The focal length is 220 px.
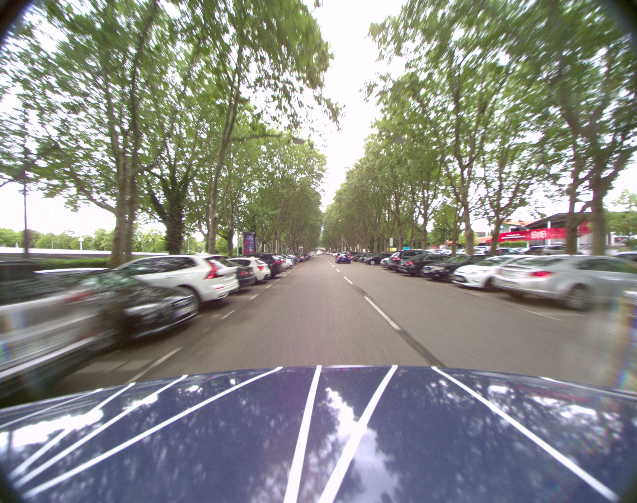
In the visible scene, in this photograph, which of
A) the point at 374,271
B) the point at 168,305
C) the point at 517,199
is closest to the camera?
the point at 168,305

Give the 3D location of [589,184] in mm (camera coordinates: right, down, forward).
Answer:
(10186, -2603, 8437)

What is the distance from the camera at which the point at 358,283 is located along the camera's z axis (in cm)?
1134

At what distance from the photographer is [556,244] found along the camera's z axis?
40.6 metres

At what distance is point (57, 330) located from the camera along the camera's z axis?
7.66ft

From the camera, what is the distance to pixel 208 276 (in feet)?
19.5

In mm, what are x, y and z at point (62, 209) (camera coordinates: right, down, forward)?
(-22984, -3931, 19984)

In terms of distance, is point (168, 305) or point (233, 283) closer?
point (168, 305)

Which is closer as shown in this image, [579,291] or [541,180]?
[579,291]

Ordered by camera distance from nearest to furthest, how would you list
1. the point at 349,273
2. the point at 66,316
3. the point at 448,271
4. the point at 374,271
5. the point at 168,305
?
1. the point at 66,316
2. the point at 168,305
3. the point at 448,271
4. the point at 349,273
5. the point at 374,271

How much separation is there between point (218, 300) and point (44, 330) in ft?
13.1

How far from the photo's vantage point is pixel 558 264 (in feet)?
18.9

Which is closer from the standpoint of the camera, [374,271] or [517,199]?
[374,271]

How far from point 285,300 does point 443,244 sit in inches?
3073

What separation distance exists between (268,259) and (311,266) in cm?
1132

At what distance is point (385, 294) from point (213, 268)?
19.6 feet

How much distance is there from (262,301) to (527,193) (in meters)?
32.6

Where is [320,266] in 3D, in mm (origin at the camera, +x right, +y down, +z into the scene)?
(45, 1358, 24047)

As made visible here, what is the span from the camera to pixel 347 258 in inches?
1093

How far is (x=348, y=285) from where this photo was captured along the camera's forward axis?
1081 cm

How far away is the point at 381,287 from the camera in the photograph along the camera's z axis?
9854mm

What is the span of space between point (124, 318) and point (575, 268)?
1037cm

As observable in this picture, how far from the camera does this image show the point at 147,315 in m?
3.89
